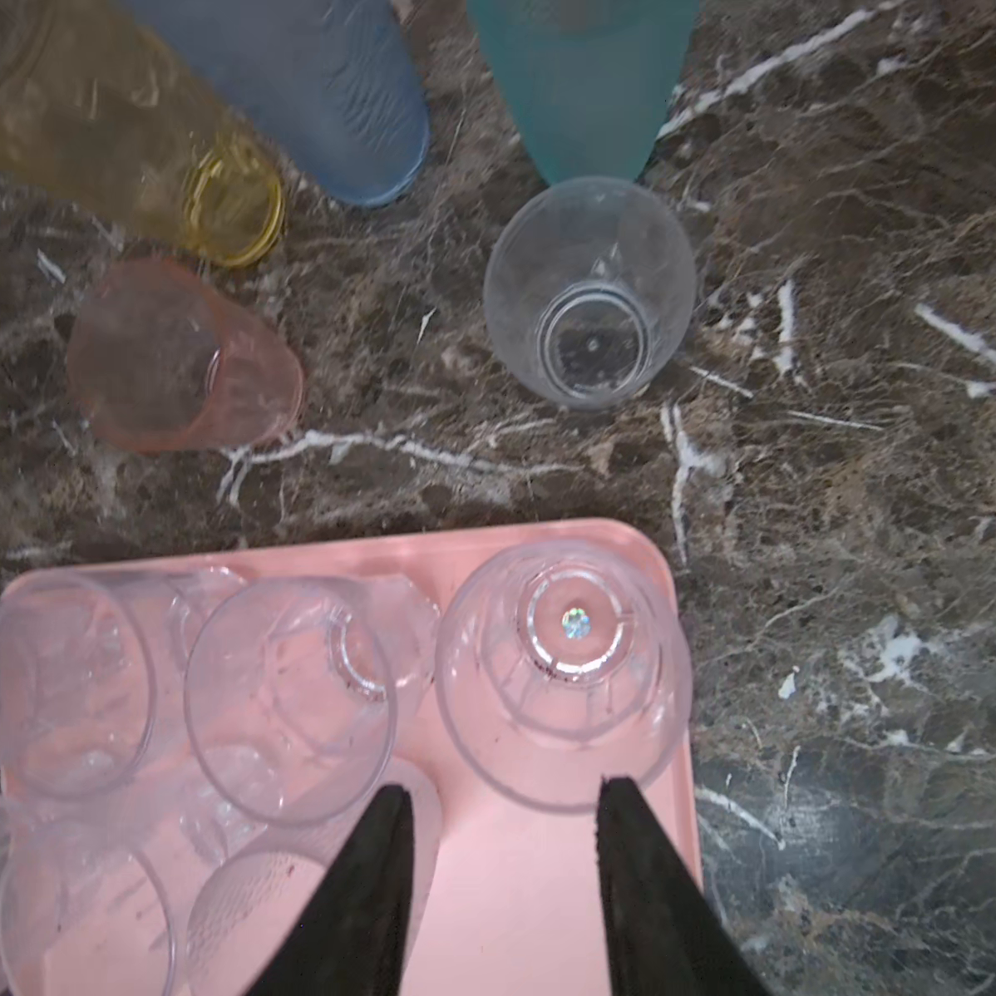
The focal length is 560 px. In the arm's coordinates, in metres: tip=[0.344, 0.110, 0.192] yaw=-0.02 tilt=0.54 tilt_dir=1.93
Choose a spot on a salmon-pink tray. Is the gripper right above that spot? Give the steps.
Salmon-pink tray: at (509, 931)
Where the gripper would land: (578, 618)
Error right in the picture: about -0.035 m
Error up in the picture: about -0.146 m
Picture right, in the arm's axes = (cos(yaw), sin(yaw)) = (cos(-0.02), sin(-0.02)) = (1.000, -0.020)
Picture up, in the arm's axes = (-sin(yaw), cos(yaw)) = (0.020, 1.000)
Move = error right * picture right + error up * picture up = -0.035 * (1.000, -0.020) + (-0.146) * (0.020, 1.000) = (-0.038, -0.145) m
Target = tip + move = (0.344, 0.110) + (-0.038, -0.145) = (0.306, -0.035) m
Length of the move = sqrt((-0.038)^2 + (-0.145)^2) = 0.150 m
Lined up (within 0.02 m)? 0.150 >= 0.02, so no
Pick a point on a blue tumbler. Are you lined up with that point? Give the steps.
Blue tumbler: at (309, 62)
Where the gripper would land: (578, 618)
Error right in the picture: about -0.085 m
Error up in the picture: about 0.194 m
Picture right, in the arm's axes = (cos(yaw), sin(yaw)) = (cos(-0.02), sin(-0.02)) = (1.000, -0.020)
Picture up, in the arm's axes = (-sin(yaw), cos(yaw)) = (0.020, 1.000)
Move = error right * picture right + error up * picture up = -0.085 * (1.000, -0.020) + 0.194 * (0.020, 1.000) = (-0.081, 0.196) m
Target = tip + move = (0.344, 0.110) + (-0.081, 0.196) = (0.263, 0.306) m
Length of the move = sqrt((-0.081)^2 + 0.196^2) = 0.212 m
Lined up (within 0.02 m)? 0.212 >= 0.02, so no
